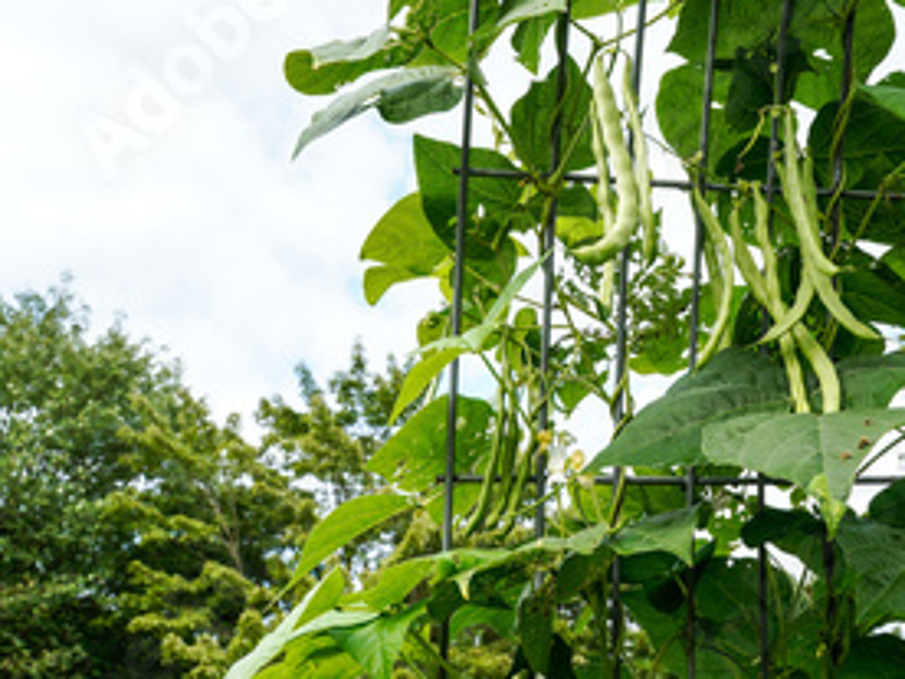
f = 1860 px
Sanity check: how long is the green bean pod at 618,168 really (m)? Use a full sentence.
Answer:
Measured end to end, the green bean pod at 618,168 is approximately 0.13 metres.
please estimate depth for the green bean pod at 618,168
(in m) Use a full sentence.
Answer:
The distance between the lens and the green bean pod at 618,168 is 1.32 metres.
How far apart are the bean plant leaf at 804,444 and the green bean pod at 618,168 in real space, point to point (m)? Use a full sentence.
Answer:
As the crow flies, the bean plant leaf at 804,444 to the green bean pod at 618,168 is 0.28 metres.
Compute the depth of the bean plant leaf at 804,444 in camera coordinates. (in m) Use a full sentence.
Answer:
The bean plant leaf at 804,444 appears at a camera distance of 1.13 metres.
